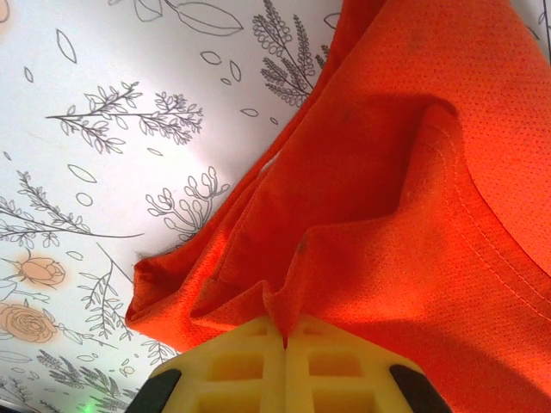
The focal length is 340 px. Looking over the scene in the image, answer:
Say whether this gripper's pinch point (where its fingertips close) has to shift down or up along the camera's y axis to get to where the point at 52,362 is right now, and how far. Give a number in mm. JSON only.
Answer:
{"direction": "down", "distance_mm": 51}

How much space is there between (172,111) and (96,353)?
141 mm

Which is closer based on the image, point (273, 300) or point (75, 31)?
point (273, 300)

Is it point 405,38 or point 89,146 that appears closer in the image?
point 405,38

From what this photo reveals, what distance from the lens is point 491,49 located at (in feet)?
0.316

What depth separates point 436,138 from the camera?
10.4 cm

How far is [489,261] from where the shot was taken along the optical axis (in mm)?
128

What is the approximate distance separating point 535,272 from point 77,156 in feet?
0.600

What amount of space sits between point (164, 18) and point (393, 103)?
0.076m

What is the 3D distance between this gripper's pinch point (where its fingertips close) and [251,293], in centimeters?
1.4

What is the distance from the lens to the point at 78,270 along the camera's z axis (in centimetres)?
15.2

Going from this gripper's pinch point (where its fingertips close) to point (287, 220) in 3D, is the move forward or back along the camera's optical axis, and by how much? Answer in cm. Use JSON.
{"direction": "forward", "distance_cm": 2.5}

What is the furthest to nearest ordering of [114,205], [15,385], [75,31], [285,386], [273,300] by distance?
1. [15,385]
2. [114,205]
3. [75,31]
4. [273,300]
5. [285,386]

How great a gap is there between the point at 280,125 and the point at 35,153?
0.307 feet

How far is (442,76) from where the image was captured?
0.100 m

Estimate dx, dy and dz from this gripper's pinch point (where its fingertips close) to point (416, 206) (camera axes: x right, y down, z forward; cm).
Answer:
(4.1, -3.4, 1.0)

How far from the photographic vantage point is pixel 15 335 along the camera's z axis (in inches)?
6.80

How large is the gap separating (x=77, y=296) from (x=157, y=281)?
4.6 centimetres

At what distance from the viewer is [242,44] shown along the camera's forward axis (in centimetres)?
10.7

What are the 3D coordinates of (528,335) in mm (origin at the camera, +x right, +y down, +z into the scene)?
(101, 52, 135)

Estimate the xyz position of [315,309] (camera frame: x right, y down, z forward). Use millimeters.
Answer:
(11, 29, 95)

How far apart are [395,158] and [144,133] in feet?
0.294

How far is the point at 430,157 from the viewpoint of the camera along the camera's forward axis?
0.104 metres

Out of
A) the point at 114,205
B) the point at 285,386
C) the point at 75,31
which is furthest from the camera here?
the point at 114,205

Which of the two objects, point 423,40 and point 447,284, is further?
point 447,284

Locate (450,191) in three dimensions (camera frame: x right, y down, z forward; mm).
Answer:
(60, -5, 116)

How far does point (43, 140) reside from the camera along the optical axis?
0.405 feet
